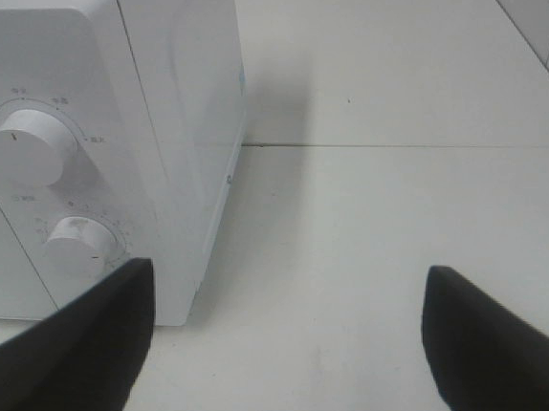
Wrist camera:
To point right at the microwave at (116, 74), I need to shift 9 centimetres left and 4 centimetres up.
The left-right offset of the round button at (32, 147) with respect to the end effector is 13 centimetres left.
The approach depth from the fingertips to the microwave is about 15 centimetres.
